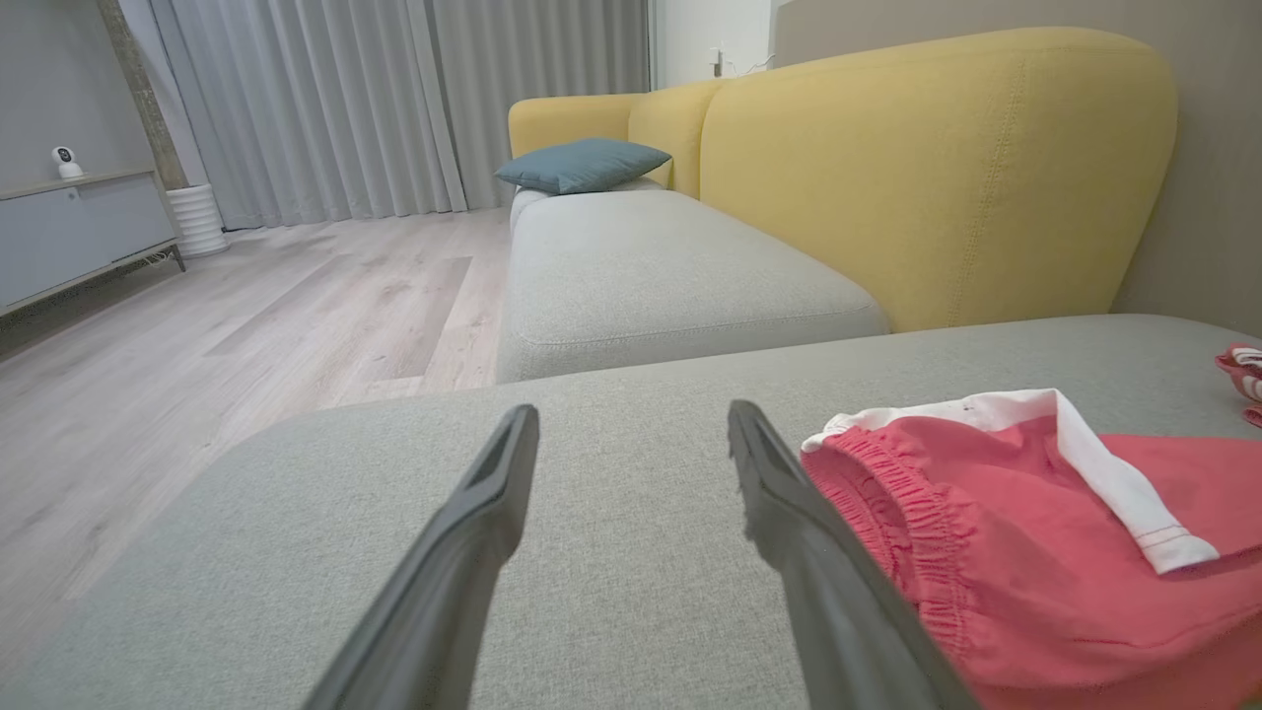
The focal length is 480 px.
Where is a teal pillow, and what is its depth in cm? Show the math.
Pixel: (594, 164)
Opposite edges: (502, 180), (665, 152)
Size in pixels = sqrt((665 - 502)^2 + (180 - 152)^2) = 165 px
True size: about 60.5 cm
Depth = focal length * true size / size in pixels = 480 * 60.5 / 165 = 176.0 cm
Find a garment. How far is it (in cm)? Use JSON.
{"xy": [1010, 535], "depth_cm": 18.6}
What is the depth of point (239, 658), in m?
0.22
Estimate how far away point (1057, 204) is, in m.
0.57
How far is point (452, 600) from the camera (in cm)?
6.4
